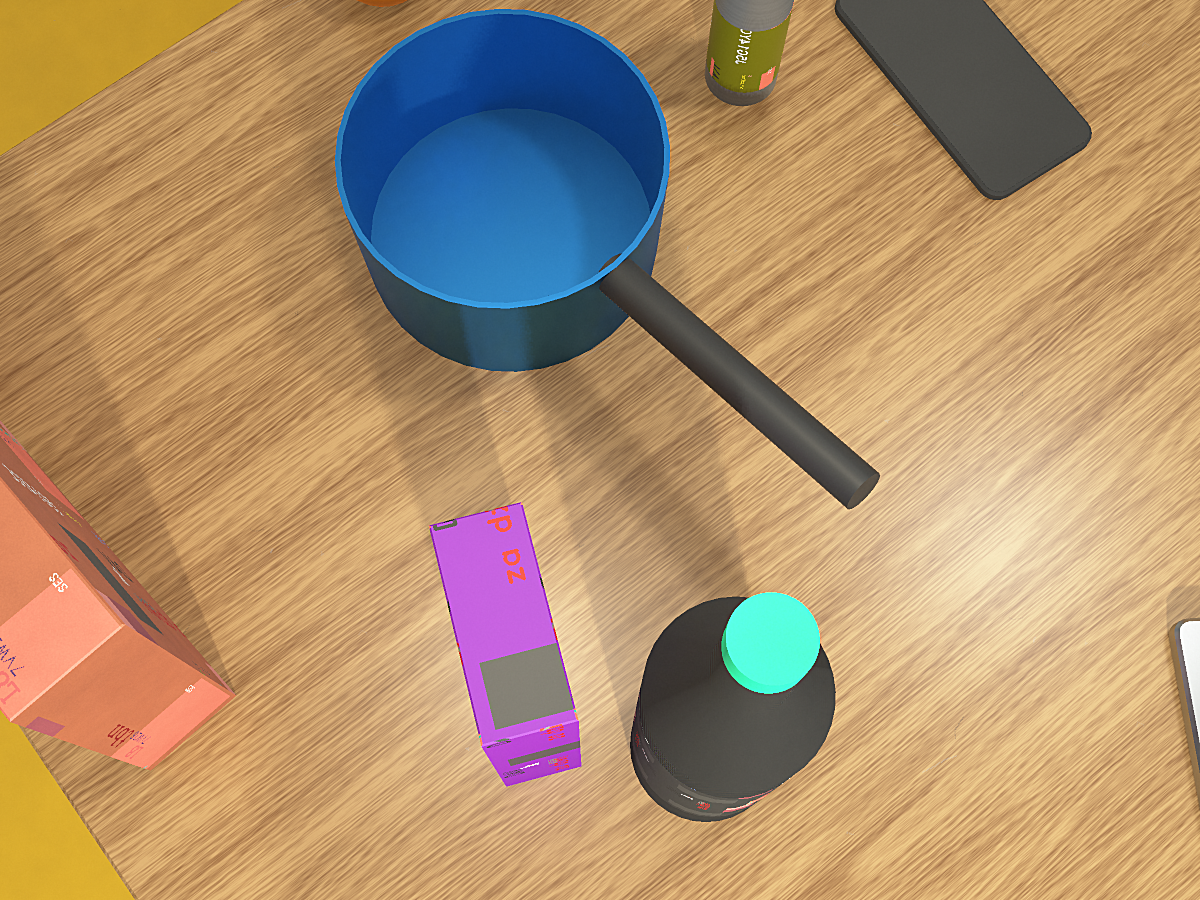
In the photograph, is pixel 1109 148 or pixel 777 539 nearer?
pixel 777 539

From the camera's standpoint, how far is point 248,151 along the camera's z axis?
2.832 ft

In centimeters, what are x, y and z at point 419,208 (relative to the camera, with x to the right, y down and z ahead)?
(-10.2, -13.7, 84.8)

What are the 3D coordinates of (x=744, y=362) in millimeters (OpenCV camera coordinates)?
(69, -42, 710)

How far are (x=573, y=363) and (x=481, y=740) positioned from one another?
29.2 cm

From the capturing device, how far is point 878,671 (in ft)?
2.541

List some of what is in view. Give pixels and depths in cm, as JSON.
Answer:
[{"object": "bottle", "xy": [731, 705], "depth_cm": 52.6}]

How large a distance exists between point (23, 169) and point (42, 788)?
764 millimetres

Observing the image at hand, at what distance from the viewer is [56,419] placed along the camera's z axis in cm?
81.3

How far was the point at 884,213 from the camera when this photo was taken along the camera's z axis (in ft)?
2.800

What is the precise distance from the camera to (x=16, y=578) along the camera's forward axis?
0.590 m

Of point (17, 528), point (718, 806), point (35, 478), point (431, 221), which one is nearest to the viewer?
point (17, 528)

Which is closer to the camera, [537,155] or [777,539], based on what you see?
[777,539]

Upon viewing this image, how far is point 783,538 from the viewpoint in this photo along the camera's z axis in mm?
796

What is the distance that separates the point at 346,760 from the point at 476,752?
6.6 centimetres

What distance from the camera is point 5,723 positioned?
4.709ft

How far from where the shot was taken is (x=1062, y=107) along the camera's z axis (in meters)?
0.866

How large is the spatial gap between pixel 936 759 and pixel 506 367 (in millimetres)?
306
